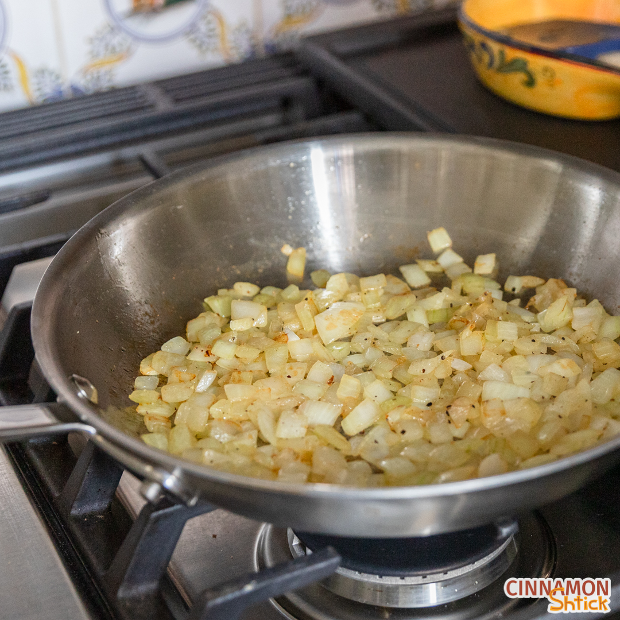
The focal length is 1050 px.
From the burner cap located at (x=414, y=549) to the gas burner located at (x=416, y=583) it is 0.6 inches.
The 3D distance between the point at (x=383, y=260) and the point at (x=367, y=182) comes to 2.0 inches.
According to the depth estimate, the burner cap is 19.4 inches from the camera.
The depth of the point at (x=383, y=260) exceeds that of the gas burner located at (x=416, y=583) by 7.2 inches.
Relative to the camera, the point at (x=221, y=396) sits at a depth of 22.2 inches.
